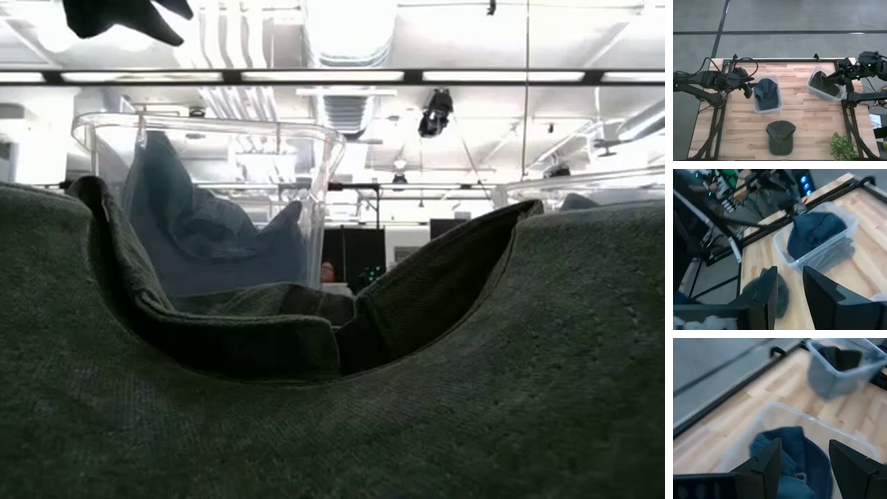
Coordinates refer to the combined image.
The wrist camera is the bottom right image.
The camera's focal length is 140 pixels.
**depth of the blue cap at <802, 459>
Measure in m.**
0.31

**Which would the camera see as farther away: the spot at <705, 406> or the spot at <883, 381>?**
spot at <883, 381>

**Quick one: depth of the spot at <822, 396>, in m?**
0.52

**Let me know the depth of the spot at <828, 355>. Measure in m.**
0.46

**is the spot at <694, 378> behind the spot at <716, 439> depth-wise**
Yep.

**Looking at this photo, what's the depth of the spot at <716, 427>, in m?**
0.44

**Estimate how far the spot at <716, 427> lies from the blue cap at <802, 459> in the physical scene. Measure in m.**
0.28

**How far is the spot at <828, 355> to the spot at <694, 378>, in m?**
1.73

